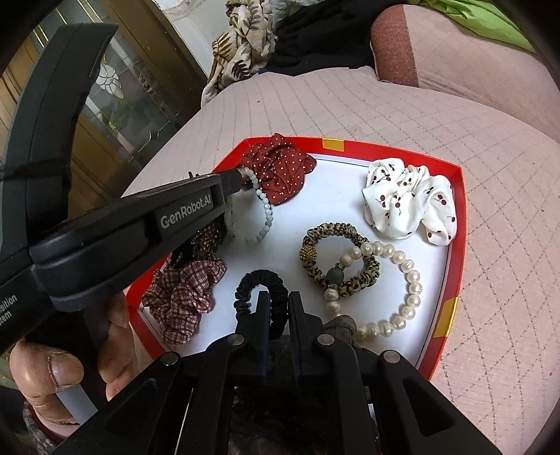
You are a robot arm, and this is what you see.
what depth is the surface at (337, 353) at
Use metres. 0.068 metres.
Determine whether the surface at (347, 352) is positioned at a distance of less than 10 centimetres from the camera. Yes.
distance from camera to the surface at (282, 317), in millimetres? 118 millimetres.
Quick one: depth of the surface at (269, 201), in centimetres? 19.9 centimetres.
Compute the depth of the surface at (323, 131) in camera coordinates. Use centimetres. 26.9 centimetres.
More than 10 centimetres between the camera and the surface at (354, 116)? Yes.
